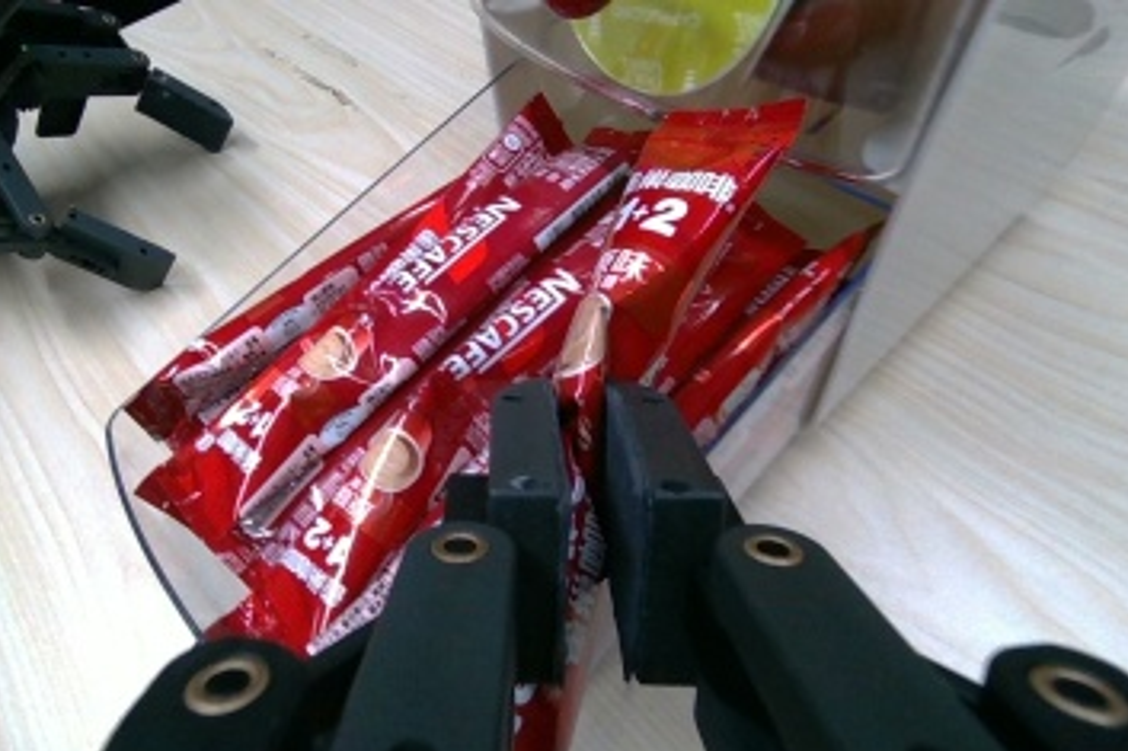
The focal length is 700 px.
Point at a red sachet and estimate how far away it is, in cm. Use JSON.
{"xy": [186, 394], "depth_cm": 17.3}
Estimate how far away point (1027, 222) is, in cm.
25.7
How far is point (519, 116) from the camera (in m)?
0.20
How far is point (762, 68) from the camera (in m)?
0.13
